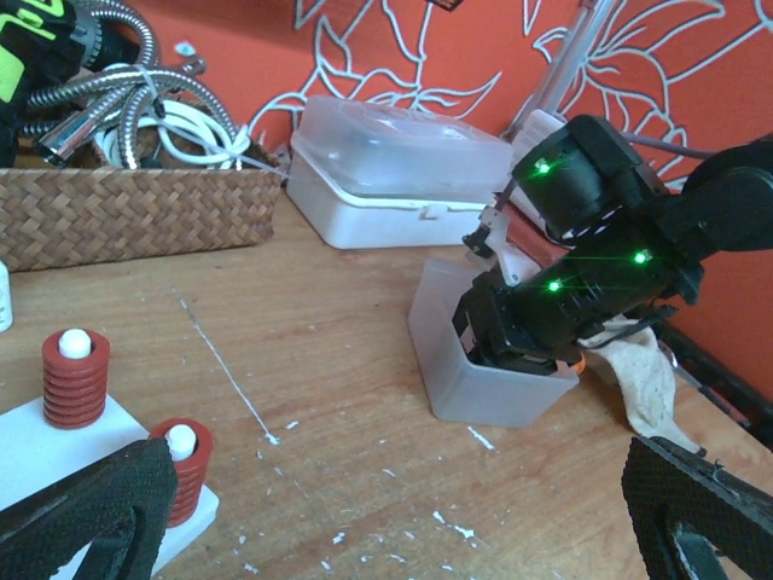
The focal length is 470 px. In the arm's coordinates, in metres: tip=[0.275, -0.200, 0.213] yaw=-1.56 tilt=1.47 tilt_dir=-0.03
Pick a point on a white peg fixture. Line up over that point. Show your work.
White peg fixture: at (30, 453)
Where the gripper would land: below the picture
Error right in the picture ≈ -0.140 m
Error up in the picture ≈ 0.099 m
Picture right, in the arm's axes = (cos(yaw), sin(yaw)) = (cos(-1.56), sin(-1.56)) = (0.011, -1.000)
Picture up, in the arm's axes = (-sin(yaw), cos(yaw)) = (1.000, 0.011)
Move = error right · picture right + error up · picture up = -0.140 · (0.011, -1.000) + 0.099 · (1.000, 0.011) = (0.097, 0.141) m
Target = tip + move = (0.275, -0.200) + (0.097, 0.141) = (0.372, -0.059) m
Distance to move = √(0.097² + 0.141²) = 0.171 m
Already lined up (within 0.02 m)? 0.171 ≥ 0.02, so no
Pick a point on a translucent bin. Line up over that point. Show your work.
Translucent bin: at (483, 393)
Where the gripper would land: below the picture
Error right in the picture ≈ 0.125 m
Error up in the picture ≈ 0.213 m
Picture right, in the arm's axes = (cos(yaw), sin(yaw)) = (cos(-1.56), sin(-1.56)) = (0.011, -1.000)
Picture up, in the arm's axes = (-sin(yaw), cos(yaw)) = (1.000, 0.011)
Move = error right · picture right + error up · picture up = 0.125 · (0.011, -1.000) + 0.213 · (1.000, 0.011) = (0.214, -0.123) m
Target = tip + move = (0.275, -0.200) + (0.214, -0.123) = (0.489, -0.323) m
Distance to move = √(0.214² + (-0.123)²) = 0.247 m
Already lined up (within 0.02 m)? 0.247 ≥ 0.02, so no
